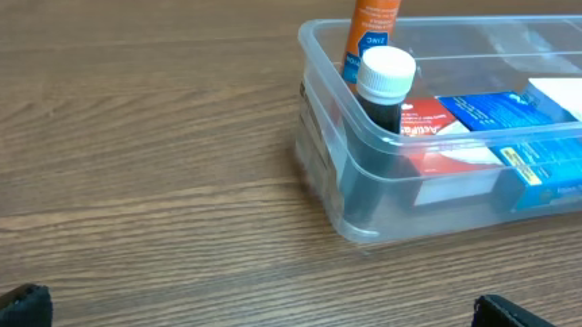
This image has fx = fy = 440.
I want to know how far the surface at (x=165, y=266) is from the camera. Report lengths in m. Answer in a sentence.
The range from the camera to the surface at (x=165, y=266) is 0.259 m.
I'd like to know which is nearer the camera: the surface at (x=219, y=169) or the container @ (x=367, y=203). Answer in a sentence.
Looking at the surface at (x=219, y=169) and the container @ (x=367, y=203), the camera sits closer to the container @ (x=367, y=203).
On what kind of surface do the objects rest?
A brown wooden surface
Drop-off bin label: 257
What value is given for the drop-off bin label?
The drop-off bin label is 257.
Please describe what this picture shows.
A clear plastic bin holding a white-capped bottle, an orange cylindrical item and several colourful boxes stands on a brown wooden surface, with dark gripper tips visible at the lower corners.
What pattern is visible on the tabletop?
Wood grain
